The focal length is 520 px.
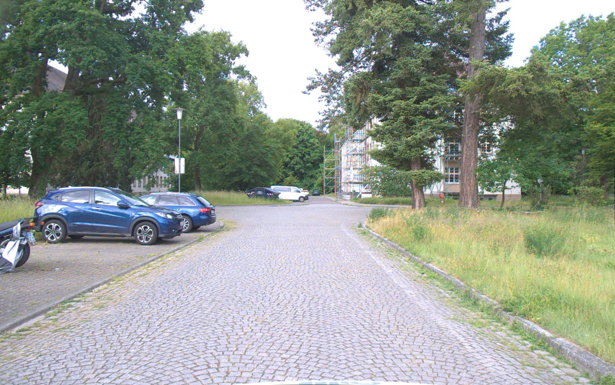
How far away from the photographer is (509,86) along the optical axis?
74.5 ft

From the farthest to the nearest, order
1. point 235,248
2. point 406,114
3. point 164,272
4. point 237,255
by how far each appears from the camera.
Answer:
point 406,114 → point 235,248 → point 237,255 → point 164,272

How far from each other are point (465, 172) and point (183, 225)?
16318 mm

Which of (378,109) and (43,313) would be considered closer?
(43,313)

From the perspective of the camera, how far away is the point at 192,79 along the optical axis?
34421mm

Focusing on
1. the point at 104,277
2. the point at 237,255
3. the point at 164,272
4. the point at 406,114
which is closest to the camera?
the point at 104,277

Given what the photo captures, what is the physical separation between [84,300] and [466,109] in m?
22.8

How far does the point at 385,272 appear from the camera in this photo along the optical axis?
10.4m

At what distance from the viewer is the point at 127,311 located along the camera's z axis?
22.1 feet

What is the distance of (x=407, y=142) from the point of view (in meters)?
25.8

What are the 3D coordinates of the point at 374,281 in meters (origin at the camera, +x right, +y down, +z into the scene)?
(1.11, 1.58, 9.27)

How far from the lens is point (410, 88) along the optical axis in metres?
27.0

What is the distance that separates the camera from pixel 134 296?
298 inches

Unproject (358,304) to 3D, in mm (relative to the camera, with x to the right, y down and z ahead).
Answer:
(639, 1524, 7162)

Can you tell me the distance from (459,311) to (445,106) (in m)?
20.5

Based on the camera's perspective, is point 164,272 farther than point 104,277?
Yes

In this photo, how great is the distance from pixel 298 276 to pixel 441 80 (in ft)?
66.8

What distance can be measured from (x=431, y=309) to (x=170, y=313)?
346 cm

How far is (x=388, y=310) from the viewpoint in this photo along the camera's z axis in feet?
23.2

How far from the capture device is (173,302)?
702 cm

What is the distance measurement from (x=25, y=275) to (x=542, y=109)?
70.6 feet

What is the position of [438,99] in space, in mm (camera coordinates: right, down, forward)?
(6313, -4297, 25943)

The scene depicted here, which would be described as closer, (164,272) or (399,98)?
(164,272)
